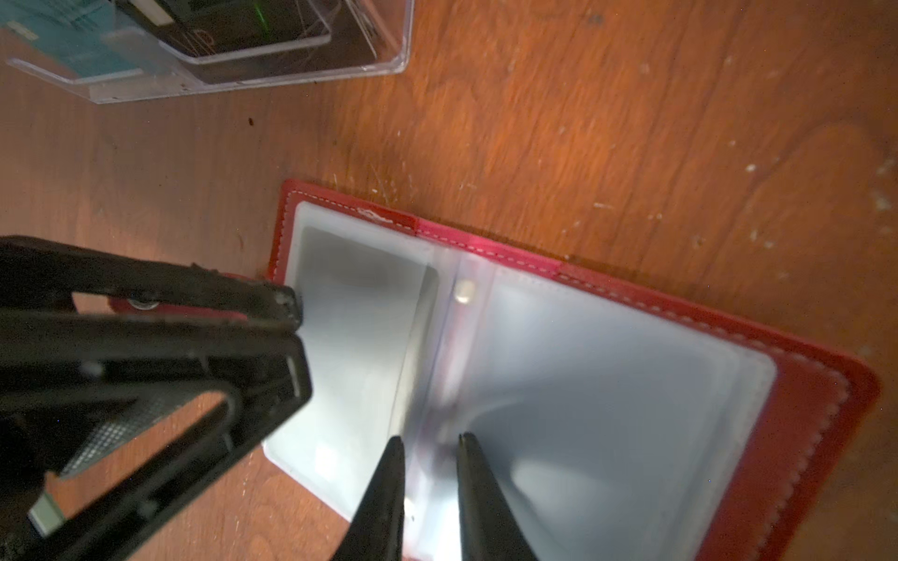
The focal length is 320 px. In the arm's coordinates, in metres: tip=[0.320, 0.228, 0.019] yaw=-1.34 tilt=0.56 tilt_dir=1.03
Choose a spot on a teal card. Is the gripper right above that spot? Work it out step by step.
Teal card: at (82, 43)
Going straight down, the gripper lands at: (430, 449)
Offset right in the image ≈ -0.154 m
Offset up in the image ≈ 0.139 m
Image right, in the arm's axes = (cos(yaw), sin(yaw)) = (cos(-1.34), sin(-1.34)) = (0.229, -0.973)
Image up, in the arm's axes = (-sin(yaw), cos(yaw)) = (0.973, 0.229)
Move = offset right × image right + offset up × image up = -0.154 × (0.229, -0.973) + 0.139 × (0.973, 0.229) = (0.100, 0.182) m
Target = tip + move = (0.320, 0.228) + (0.100, 0.182) = (0.420, 0.410) m
Distance to move = √(0.100² + 0.182²) = 0.208 m
Lined up (within 0.02 m)? 0.208 ≥ 0.02, so no
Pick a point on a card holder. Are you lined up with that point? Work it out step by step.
Card holder: at (801, 413)
Going straight down, the gripper lands at: (430, 449)
Offset right in the image ≈ 0.081 m
Offset up in the image ≈ 0.026 m
Image right, in the arm's axes = (cos(yaw), sin(yaw)) = (cos(-1.34), sin(-1.34)) = (0.229, -0.973)
Image up, in the arm's axes = (-sin(yaw), cos(yaw)) = (0.973, 0.229)
Move = offset right × image right + offset up × image up = 0.081 × (0.229, -0.973) + 0.026 × (0.973, 0.229) = (0.044, -0.073) m
Target = tip + move = (0.320, 0.228) + (0.044, -0.073) = (0.364, 0.155) m
Distance to move = √(0.044² + (-0.073)²) = 0.085 m
Lined up (within 0.02 m)? 0.085 ≥ 0.02, so no
